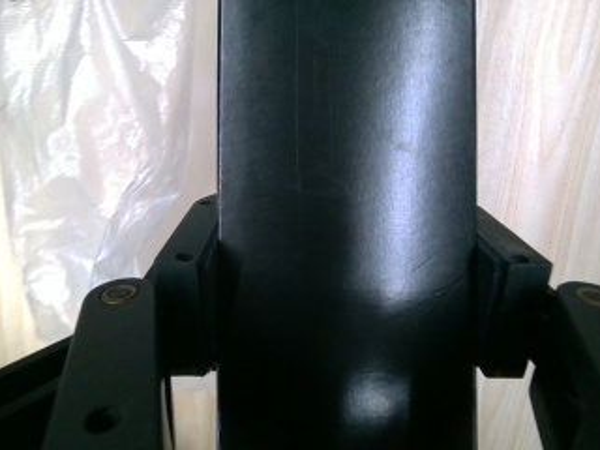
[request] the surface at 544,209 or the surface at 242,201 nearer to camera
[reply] surface at 242,201
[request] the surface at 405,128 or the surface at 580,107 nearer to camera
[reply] surface at 405,128
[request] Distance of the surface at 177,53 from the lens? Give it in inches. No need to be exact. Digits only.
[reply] 9
